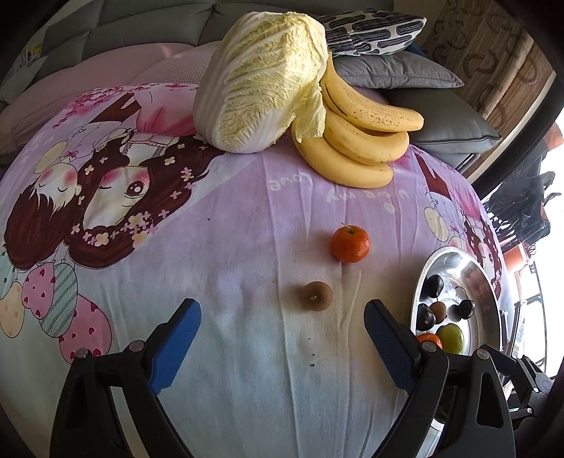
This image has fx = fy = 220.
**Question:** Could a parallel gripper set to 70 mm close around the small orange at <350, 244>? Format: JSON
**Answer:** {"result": true}

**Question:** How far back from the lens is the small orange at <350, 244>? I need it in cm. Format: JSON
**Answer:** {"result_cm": 18.5}

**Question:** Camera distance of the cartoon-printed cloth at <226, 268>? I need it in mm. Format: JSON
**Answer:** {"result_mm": 170}

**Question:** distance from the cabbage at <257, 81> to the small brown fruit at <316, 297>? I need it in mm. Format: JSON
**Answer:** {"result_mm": 178}

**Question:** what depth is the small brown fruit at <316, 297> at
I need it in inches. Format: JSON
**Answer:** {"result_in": 6.4}

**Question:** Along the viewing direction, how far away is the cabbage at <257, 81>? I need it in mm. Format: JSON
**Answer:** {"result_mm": 137}

